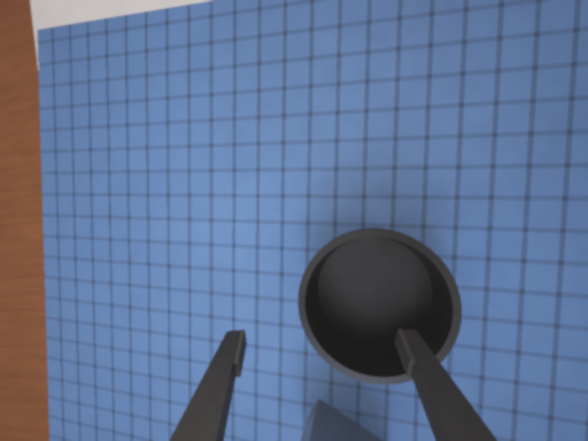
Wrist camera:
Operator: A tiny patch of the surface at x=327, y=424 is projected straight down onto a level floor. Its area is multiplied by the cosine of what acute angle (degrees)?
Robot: ~90°
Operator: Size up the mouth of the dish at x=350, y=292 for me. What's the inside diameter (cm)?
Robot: ~7 cm
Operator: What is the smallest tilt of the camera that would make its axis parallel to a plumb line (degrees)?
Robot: ~14°
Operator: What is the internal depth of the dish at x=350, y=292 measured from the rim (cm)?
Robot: ~3 cm
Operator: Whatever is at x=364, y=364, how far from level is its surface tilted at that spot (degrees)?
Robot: ~87°
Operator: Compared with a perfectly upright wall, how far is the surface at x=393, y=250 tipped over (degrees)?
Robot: ~90°
